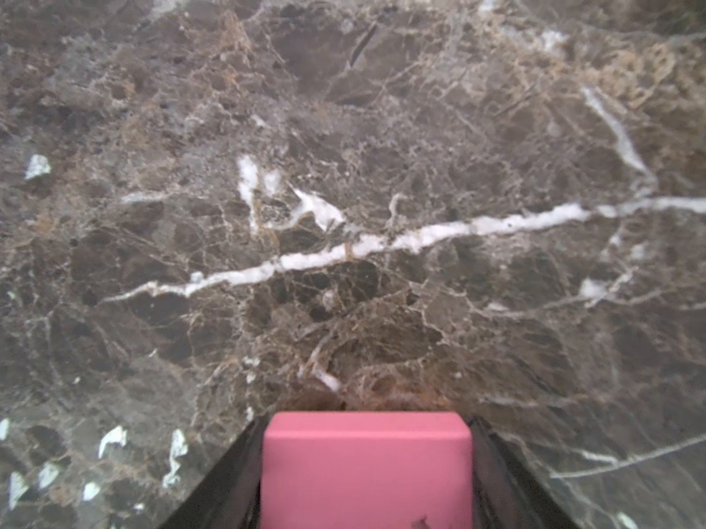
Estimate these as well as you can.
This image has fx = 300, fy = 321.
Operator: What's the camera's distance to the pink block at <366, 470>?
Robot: 8.1 cm
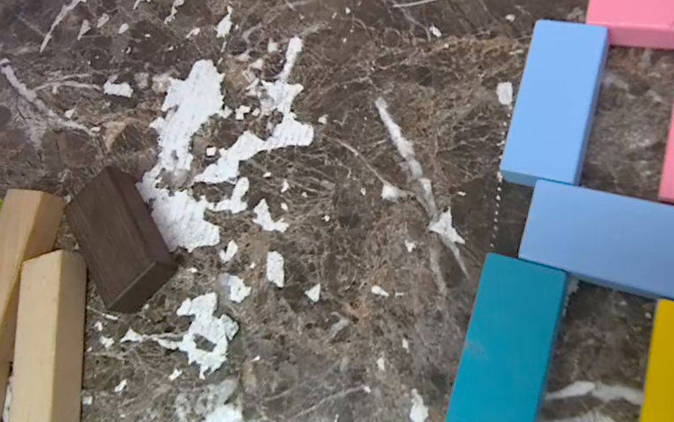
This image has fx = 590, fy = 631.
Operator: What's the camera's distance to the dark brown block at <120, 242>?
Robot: 28.8 cm
